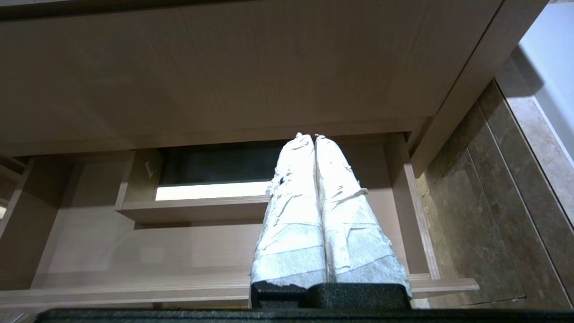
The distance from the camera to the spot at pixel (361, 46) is 407 millimeters.
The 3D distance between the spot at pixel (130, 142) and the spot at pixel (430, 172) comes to 718 millimeters.
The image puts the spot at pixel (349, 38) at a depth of 394 millimeters.
